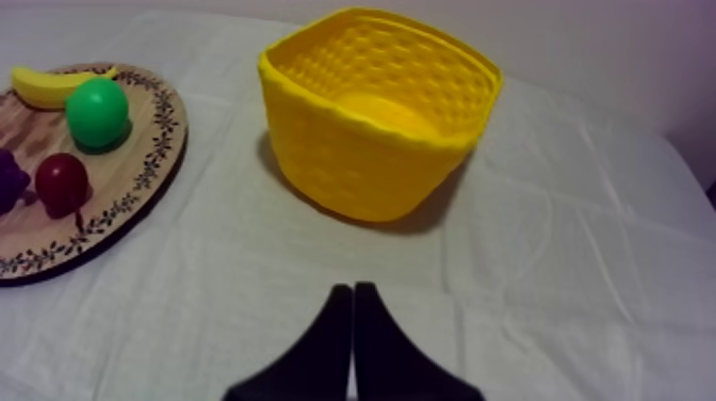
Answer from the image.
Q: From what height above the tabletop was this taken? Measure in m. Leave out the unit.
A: 0.258
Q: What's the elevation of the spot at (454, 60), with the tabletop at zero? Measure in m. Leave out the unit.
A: 0.082
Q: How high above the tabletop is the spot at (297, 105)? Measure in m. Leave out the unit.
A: 0.096
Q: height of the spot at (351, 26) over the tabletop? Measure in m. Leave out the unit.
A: 0.087
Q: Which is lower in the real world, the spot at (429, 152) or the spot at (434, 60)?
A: spot at (434, 60)
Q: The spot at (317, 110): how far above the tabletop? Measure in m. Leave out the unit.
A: 0.100
